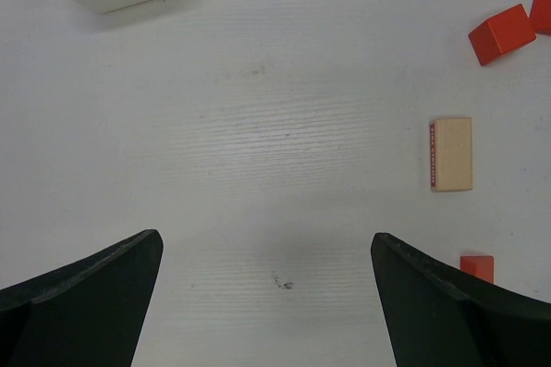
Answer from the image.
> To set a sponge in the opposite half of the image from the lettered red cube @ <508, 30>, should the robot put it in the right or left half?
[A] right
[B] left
[B] left
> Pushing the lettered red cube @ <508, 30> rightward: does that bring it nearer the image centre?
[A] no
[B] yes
[A] no
